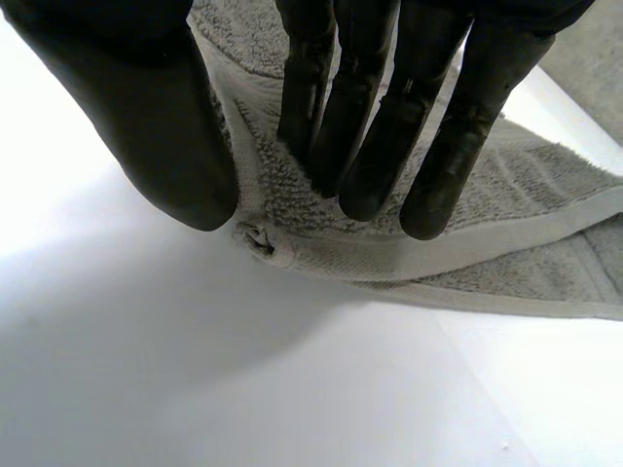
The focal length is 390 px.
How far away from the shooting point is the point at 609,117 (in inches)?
20.58

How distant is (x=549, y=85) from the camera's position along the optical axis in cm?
53.0

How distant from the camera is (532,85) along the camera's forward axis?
491 mm

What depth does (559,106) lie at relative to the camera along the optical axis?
491 millimetres

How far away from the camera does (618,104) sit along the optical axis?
1.684ft

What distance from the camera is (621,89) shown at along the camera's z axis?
1.666ft

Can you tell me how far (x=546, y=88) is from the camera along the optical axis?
1.684 ft
